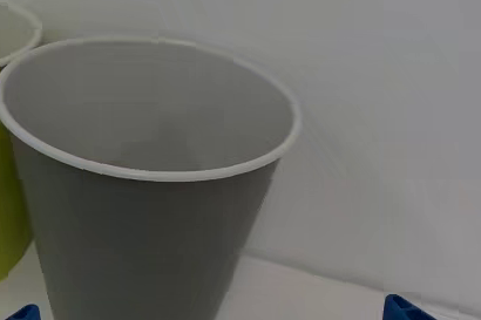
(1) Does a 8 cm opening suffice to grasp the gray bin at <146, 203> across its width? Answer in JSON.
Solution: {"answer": false}
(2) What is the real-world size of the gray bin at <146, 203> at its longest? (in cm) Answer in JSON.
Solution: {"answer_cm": 25.8}
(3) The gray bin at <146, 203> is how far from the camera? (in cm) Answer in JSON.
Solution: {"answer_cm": 25.3}
